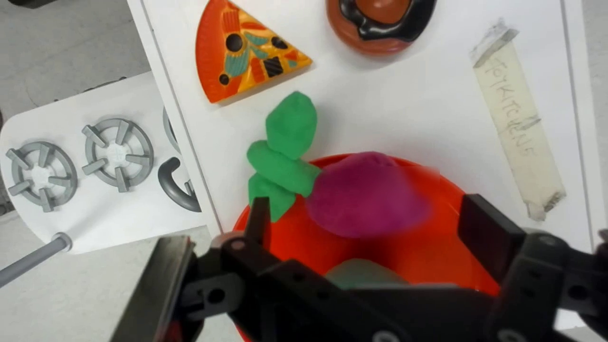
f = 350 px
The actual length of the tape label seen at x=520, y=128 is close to 0.124 metres.
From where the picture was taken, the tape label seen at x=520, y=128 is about 0.216 metres away.
